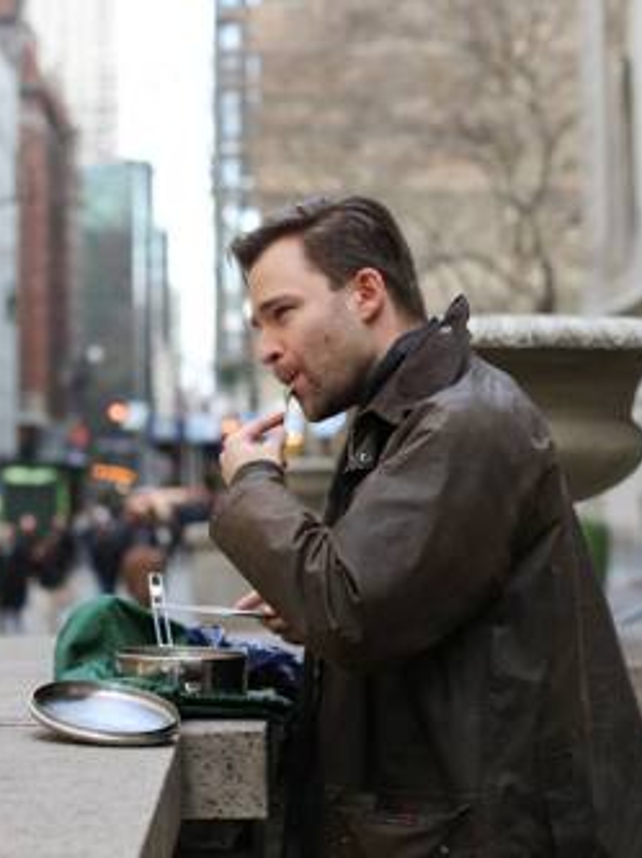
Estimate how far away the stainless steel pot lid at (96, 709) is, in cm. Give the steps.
Edge pixels: (30, 709), (180, 718)
Actual size ≈ 27.2 cm
Apparent size = √((180 − 30)² + (718 − 709)²) = 150 px
Focal length ≈ 1600 px
Distance = focal length × actual size / apparent size = 1600 × 27.2 / 150 = 290.1 cm
